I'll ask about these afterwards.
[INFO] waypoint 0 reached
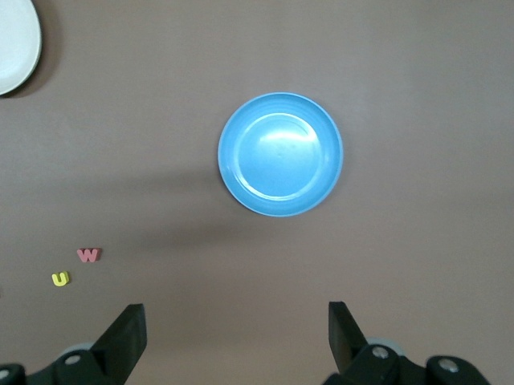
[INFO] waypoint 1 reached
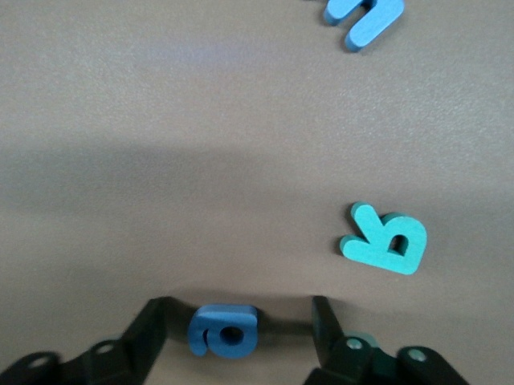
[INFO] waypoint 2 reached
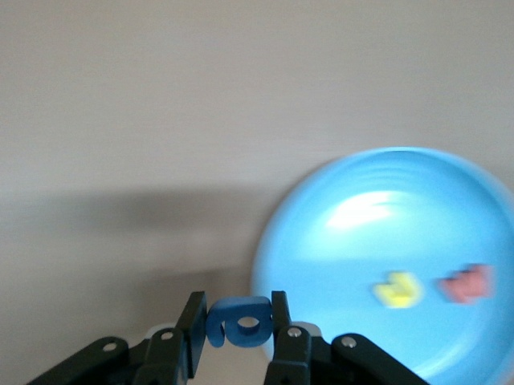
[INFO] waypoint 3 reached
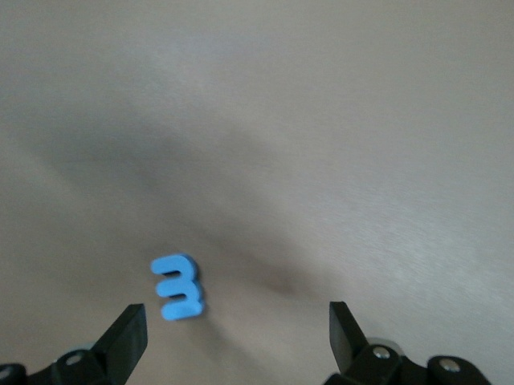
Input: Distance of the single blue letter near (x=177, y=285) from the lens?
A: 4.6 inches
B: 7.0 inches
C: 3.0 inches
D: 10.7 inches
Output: B
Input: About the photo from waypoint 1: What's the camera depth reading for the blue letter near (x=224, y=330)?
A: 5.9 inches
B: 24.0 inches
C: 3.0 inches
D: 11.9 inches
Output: A
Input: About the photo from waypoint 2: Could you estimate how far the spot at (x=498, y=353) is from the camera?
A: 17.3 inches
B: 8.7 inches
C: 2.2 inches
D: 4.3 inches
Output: B
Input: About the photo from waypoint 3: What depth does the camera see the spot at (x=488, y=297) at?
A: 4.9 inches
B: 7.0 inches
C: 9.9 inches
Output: B
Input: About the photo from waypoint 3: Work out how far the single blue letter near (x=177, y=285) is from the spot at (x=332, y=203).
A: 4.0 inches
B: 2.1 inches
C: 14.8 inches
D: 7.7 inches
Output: A
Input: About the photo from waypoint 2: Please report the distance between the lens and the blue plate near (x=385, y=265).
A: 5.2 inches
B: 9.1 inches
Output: B
